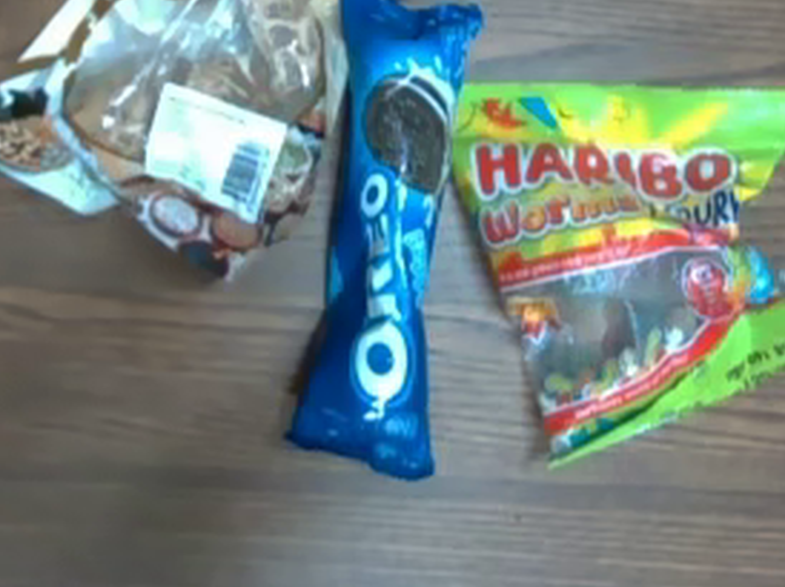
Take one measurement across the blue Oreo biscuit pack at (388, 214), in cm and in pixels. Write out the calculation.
Actual size ~ 18.3 cm
Edge pixels: (358, 460), (414, 8)
Size in the image = sqrt((414 - 358)**2 + (460 - 8)**2) = 455 px
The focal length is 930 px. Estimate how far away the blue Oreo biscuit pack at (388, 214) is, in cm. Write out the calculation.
Depth = focal length * actual size / size in the image = 930 * 18.3 / 455 = 37.4 cm
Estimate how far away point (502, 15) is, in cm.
41.5
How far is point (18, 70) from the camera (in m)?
0.399
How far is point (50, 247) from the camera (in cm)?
39.4
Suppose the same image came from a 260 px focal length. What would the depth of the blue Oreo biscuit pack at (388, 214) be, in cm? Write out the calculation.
Depth = focal length * actual size / size in the image = 260 * 18.3 / 455 = 10.5 cm
